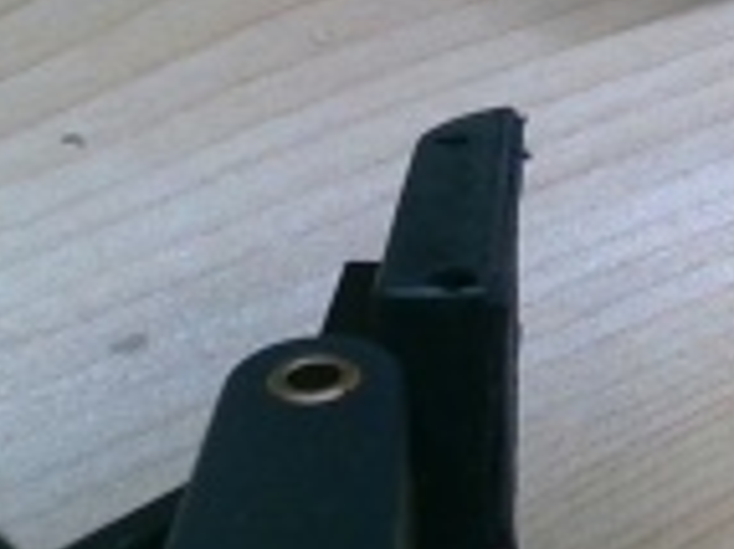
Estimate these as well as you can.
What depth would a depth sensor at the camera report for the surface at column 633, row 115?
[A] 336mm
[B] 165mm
B
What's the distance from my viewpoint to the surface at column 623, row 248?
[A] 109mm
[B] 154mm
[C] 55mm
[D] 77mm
B
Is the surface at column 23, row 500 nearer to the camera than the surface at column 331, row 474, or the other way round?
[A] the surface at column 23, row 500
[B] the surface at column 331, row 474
B
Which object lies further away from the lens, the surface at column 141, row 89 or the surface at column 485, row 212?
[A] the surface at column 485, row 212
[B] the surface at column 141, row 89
B
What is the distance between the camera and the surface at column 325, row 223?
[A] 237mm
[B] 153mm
B
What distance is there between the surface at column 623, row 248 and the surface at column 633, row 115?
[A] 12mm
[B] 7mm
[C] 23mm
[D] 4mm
C
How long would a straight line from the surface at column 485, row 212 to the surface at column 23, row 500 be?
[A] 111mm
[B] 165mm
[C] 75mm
C
